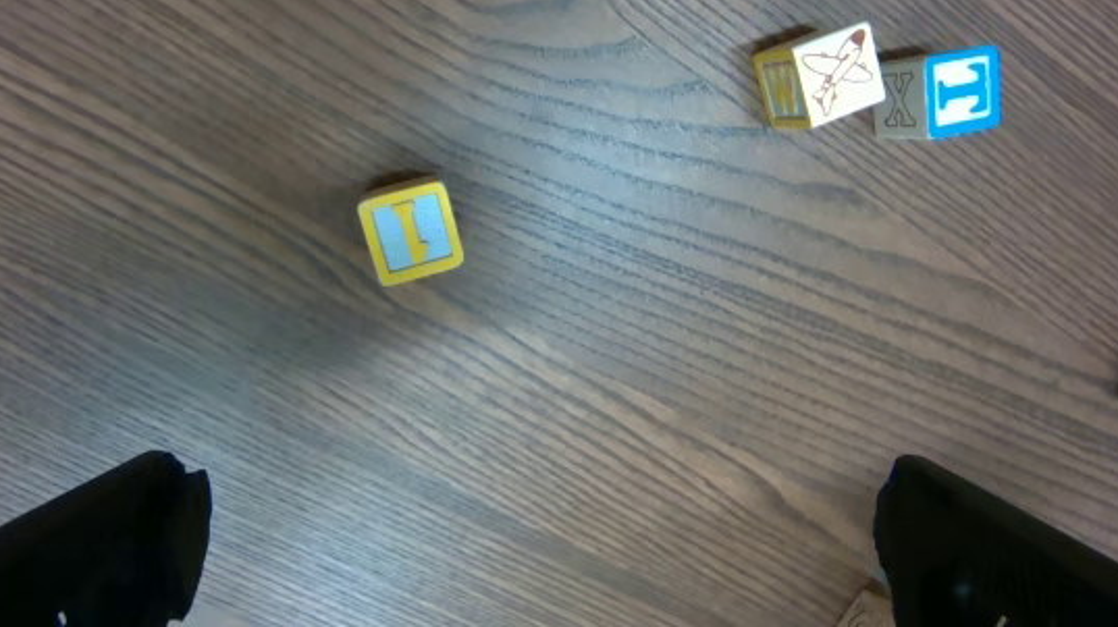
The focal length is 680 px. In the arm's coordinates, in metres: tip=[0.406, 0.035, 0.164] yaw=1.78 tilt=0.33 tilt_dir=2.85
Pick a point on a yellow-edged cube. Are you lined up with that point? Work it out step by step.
Yellow-edged cube: pixel (817, 73)
Spot straight below the gripper: (444, 270)
Error right in the image: about 0.128 m
Error up in the image: about 0.075 m
Image right, in the arm's axes = (cos(yaw), sin(yaw)) = (cos(1.78), sin(1.78)) = (-0.208, 0.978)
Image up, in the arm's axes = (-sin(yaw), cos(yaw)) = (-0.978, -0.208)
Move = error right * image right + error up * image up = 0.128 * (-0.208, 0.978) + 0.075 * (-0.978, -0.208) = (-0.100, 0.110) m
New position = tip + move = (0.406, 0.035) + (-0.100, 0.110) = (0.306, 0.145) m
Distance to move = sqrt((-0.100)^2 + 0.110^2) = 0.149 m
Lined up (within 0.02 m)? 0.149 >= 0.02, so no
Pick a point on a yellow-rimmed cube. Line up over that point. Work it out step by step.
Yellow-rimmed cube: pixel (406, 214)
Spot straight below the gripper: (444, 270)
Error right in the image: about -0.015 m
Error up in the image: about 0.025 m
Image right, in the arm's axes = (cos(yaw), sin(yaw)) = (cos(1.78), sin(1.78)) = (-0.208, 0.978)
Image up, in the arm's axes = (-sin(yaw), cos(yaw)) = (-0.978, -0.208)
Move = error right * image right + error up * image up = -0.015 * (-0.208, 0.978) + 0.025 * (-0.978, -0.208) = (-0.021, -0.020) m
New position = tip + move = (0.406, 0.035) + (-0.021, -0.020) = (0.385, 0.015) m
Distance to move = sqrt((-0.021)^2 + (-0.020)^2) = 0.029 m
Lined up before the move (within 0.02 m)? 0.029 >= 0.02, so no
